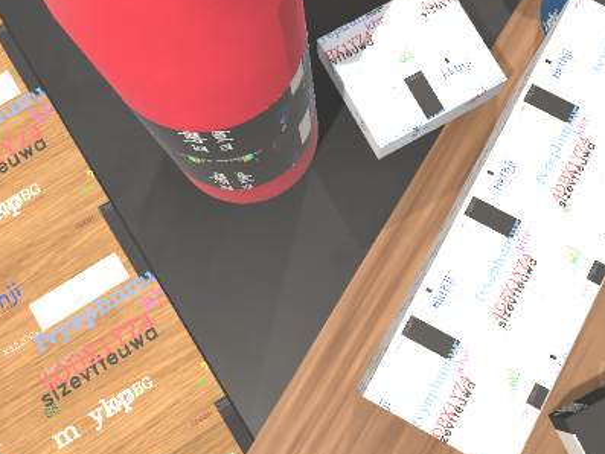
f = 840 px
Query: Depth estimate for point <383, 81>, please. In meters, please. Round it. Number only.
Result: 0.48
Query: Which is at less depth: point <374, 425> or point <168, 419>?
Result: point <374, 425>
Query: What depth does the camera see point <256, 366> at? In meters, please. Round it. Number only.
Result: 0.49
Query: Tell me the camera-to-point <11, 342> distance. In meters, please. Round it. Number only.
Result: 1.15
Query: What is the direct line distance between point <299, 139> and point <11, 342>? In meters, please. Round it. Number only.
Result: 0.84
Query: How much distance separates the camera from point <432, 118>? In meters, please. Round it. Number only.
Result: 0.47
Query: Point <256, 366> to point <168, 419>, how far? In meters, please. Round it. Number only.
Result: 0.67
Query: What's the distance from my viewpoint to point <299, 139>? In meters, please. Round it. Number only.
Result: 0.43
